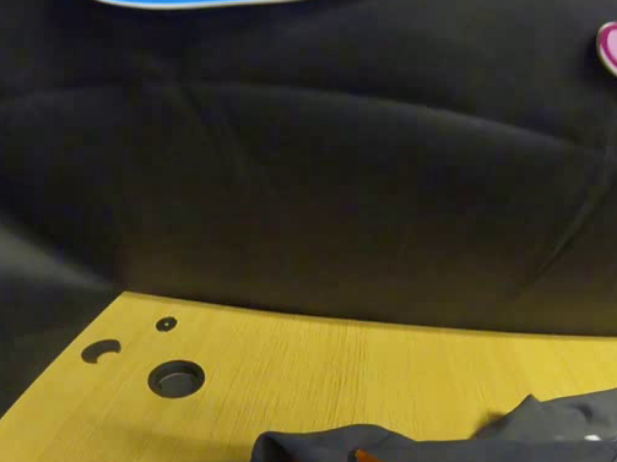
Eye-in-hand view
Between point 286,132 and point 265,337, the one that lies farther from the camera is point 265,337.
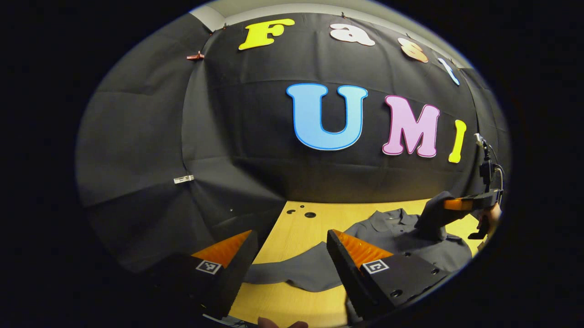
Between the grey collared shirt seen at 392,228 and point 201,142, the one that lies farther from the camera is point 201,142.
